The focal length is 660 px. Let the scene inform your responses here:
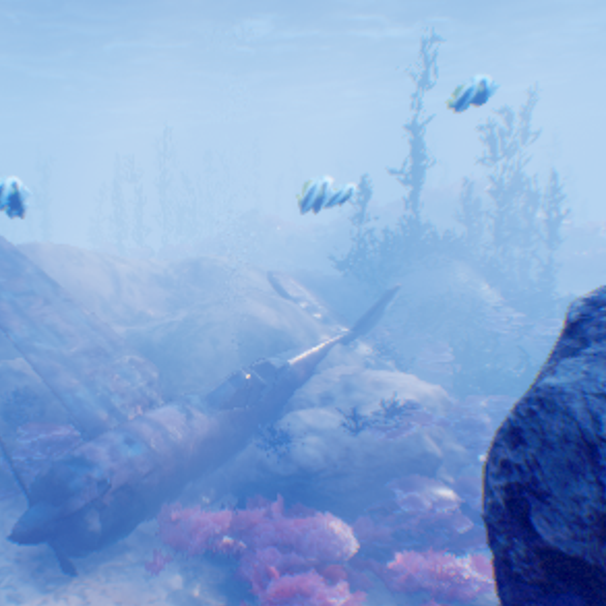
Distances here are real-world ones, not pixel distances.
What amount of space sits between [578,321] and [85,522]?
6.84 m

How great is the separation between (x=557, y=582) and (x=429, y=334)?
15.8 metres

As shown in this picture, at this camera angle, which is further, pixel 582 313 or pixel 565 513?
pixel 582 313

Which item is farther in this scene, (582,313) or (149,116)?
(149,116)

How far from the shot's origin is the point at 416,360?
18.5 meters

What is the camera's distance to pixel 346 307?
19760mm

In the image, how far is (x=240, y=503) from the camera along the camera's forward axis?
10527 millimetres

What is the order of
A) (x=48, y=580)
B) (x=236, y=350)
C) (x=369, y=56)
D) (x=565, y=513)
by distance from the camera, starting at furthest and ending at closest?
(x=369, y=56) > (x=236, y=350) > (x=48, y=580) > (x=565, y=513)

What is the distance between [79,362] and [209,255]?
27.4 ft

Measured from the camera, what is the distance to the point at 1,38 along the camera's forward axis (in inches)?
1262

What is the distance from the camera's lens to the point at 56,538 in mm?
9029

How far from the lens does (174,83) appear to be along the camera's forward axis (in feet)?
160

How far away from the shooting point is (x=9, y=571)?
8.50 m

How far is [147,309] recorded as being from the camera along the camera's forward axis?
1698 cm

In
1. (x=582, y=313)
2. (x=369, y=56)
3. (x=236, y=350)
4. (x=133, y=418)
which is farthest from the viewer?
(x=369, y=56)

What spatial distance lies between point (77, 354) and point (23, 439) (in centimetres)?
226

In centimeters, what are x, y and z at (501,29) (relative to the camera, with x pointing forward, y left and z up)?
(3981, -1042, 1494)

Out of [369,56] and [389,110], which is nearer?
[369,56]

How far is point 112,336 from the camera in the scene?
13.1 meters

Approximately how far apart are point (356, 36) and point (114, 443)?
3384 centimetres

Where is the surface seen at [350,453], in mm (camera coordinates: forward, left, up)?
(11175, -694, -2529)

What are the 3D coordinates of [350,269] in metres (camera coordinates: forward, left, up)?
(20.69, -1.25, 0.95)

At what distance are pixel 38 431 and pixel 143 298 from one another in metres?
7.50
